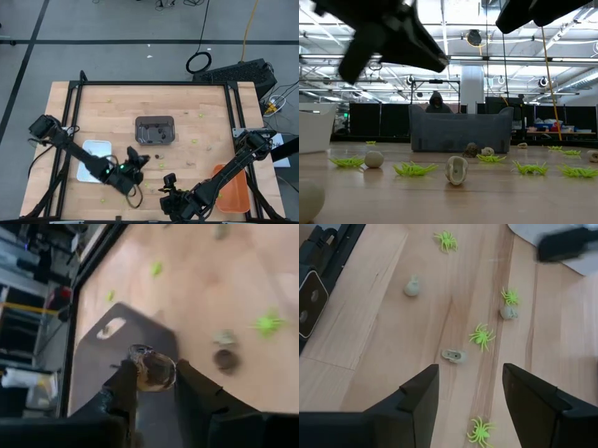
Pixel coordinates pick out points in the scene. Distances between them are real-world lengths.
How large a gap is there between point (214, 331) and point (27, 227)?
3.940 metres

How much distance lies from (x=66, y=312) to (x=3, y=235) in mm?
3703

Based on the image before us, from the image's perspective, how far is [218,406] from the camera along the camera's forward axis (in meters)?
0.063

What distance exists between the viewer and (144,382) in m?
0.095

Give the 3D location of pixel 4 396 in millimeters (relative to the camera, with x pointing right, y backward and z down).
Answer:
(-1730, -2586, 724)

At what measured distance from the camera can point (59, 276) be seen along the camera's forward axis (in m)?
3.155

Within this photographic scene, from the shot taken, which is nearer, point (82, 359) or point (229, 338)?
point (229, 338)

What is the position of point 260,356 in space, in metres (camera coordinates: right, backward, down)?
(0.096, -0.203, 0.017)

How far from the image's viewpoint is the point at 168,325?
0.313 meters

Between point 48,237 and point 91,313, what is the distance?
3796 mm

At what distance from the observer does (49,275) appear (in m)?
3.068

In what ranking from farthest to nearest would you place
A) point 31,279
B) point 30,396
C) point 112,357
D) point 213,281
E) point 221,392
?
1. point 31,279
2. point 30,396
3. point 112,357
4. point 213,281
5. point 221,392

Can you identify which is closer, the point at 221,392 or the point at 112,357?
the point at 221,392

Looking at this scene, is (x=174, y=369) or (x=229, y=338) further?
(x=229, y=338)

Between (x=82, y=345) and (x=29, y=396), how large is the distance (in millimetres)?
2922

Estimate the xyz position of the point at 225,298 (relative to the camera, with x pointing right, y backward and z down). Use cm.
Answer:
(8.1, -24.9, -4.1)

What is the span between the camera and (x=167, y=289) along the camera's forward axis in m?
0.338

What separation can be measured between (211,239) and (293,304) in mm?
144

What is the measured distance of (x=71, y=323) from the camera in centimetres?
63.9

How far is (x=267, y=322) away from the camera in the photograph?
0.205 metres

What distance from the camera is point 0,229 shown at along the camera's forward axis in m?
3.329

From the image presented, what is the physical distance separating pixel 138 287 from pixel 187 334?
16.8 cm

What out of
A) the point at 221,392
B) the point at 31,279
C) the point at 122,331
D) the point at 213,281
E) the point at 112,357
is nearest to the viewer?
the point at 221,392
